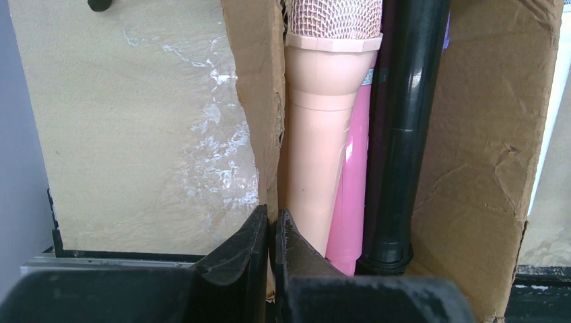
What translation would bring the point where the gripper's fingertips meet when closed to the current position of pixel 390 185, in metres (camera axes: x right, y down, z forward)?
(0.079, -0.008, 0.056)

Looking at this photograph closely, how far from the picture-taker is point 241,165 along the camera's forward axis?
305 mm

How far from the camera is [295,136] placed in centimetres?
16.1

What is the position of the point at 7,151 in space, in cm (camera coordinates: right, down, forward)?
(-29.4, -1.1, 30.1)

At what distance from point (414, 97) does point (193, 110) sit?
20.5cm

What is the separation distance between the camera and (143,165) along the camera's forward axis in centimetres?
30.7

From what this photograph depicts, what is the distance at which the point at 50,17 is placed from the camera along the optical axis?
0.267m

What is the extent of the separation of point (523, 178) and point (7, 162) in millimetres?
458

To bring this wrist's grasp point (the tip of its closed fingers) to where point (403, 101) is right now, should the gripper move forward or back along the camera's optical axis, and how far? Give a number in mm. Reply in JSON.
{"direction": "forward", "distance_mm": 34}

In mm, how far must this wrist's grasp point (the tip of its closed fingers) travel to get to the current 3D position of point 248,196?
172

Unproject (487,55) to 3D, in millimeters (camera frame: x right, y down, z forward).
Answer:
(128, -69, 186)

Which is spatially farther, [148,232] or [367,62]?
[148,232]

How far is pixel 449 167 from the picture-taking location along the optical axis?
223 mm

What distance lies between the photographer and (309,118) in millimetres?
153

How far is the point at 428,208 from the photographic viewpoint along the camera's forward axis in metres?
0.244

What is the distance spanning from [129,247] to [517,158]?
0.378 metres

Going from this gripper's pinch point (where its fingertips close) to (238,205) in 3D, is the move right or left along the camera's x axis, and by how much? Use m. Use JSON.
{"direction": "left", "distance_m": 0.049}

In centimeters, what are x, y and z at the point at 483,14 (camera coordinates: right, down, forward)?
(12.4, -9.4, 18.3)

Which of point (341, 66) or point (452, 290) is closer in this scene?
point (452, 290)

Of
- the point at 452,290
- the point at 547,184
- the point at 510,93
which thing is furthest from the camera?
the point at 547,184

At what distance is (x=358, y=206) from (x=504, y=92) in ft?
0.384

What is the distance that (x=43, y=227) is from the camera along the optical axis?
340mm

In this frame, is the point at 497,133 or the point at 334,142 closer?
the point at 334,142

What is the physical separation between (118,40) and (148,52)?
29 mm

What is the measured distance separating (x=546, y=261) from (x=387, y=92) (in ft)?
1.050

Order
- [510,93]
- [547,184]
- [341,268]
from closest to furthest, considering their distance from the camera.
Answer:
[510,93] → [341,268] → [547,184]

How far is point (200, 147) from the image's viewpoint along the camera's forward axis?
301 millimetres
